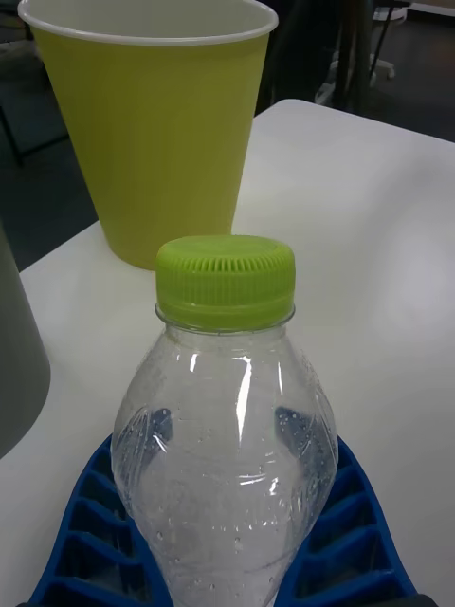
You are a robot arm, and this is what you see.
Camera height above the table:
12.7 inches
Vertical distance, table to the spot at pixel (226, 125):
8.6 inches
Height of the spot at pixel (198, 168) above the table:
7.5 inches
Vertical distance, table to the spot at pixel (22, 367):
5.7 inches
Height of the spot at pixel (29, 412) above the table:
4.1 inches
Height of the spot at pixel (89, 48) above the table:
11.8 inches
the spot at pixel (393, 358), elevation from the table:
0.0 inches
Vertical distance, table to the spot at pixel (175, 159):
8.2 inches
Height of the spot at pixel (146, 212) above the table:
6.3 inches
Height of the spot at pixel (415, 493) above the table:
0.0 inches
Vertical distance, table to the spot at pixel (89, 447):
2.8 inches
